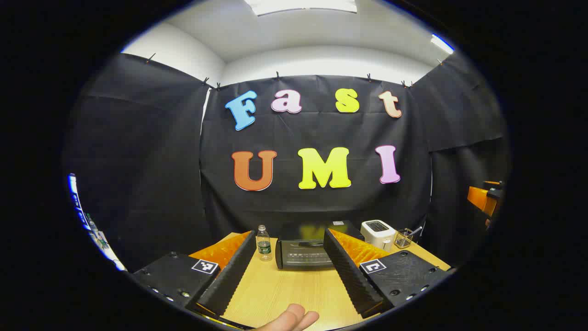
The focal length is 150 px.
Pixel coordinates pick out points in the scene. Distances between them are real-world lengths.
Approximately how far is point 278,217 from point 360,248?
0.88 meters

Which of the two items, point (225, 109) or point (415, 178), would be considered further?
point (225, 109)

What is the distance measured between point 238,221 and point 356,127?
111.1cm

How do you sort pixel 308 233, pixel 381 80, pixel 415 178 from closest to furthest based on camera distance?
pixel 308 233
pixel 415 178
pixel 381 80

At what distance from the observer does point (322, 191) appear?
0.91m

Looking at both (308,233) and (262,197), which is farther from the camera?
(262,197)

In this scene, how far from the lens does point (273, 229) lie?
2.938 ft

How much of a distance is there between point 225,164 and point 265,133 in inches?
14.47

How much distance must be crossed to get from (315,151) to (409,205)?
82.6 cm

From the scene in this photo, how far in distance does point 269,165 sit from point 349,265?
90.1 cm

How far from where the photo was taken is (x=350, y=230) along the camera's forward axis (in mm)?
527

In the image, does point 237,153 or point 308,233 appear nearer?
point 308,233

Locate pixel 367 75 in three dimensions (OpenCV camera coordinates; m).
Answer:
(0.671, -0.950, 0.930)

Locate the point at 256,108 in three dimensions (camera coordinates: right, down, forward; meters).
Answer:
(-0.267, -0.498, 0.975)

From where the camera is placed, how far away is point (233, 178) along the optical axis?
0.93m

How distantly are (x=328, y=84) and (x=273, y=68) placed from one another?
1.896 feet

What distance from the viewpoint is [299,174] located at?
935mm

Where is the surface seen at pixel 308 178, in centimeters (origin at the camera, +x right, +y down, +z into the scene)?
(10.3, 7.3, 93.1)

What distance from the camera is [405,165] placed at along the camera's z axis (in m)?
0.82

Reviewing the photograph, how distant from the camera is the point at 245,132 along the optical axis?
3.156 feet

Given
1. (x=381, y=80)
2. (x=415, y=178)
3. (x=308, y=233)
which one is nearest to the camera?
(x=308, y=233)

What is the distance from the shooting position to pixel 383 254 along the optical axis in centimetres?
7.6

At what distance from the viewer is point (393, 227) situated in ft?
2.59
